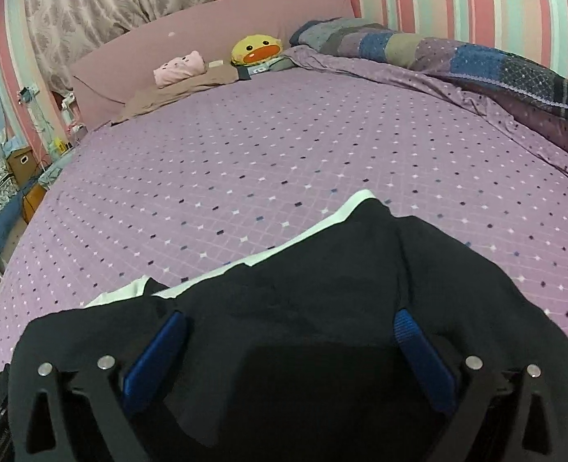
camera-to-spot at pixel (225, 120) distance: 611mm.
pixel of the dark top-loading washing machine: No dark top-loading washing machine in view.
